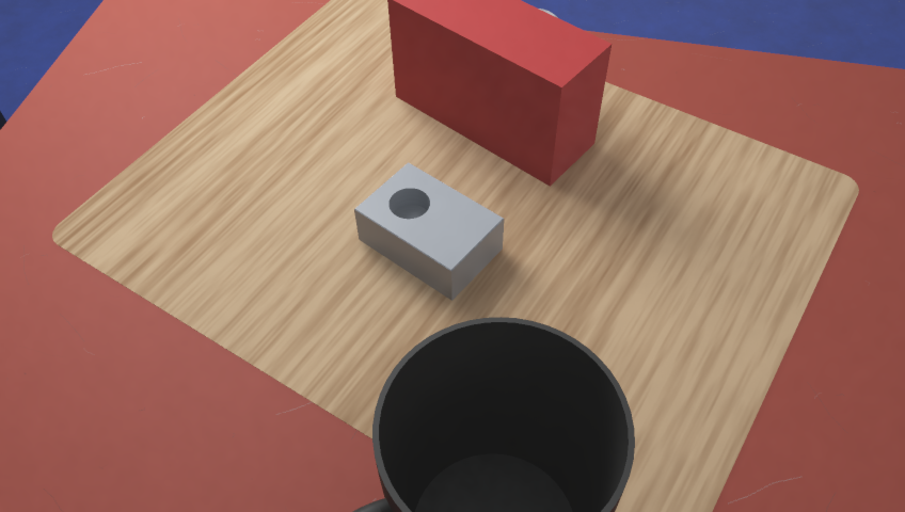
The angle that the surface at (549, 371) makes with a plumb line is 1°.
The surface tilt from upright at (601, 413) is 1°.
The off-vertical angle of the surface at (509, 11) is 90°.
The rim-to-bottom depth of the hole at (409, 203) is 1.4 centimeters.
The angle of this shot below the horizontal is 52°.
